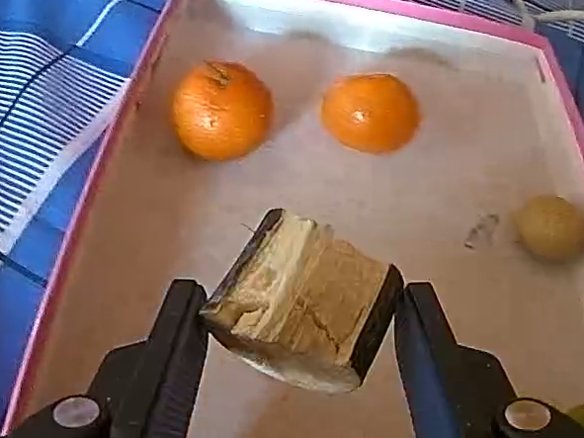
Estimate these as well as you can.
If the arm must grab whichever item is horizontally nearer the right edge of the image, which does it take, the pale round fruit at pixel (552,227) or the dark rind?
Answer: the pale round fruit
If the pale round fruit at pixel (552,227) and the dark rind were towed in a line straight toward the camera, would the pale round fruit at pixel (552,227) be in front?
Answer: no
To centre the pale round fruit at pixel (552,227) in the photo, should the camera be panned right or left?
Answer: right
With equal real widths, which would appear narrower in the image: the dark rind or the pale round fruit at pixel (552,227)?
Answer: the pale round fruit
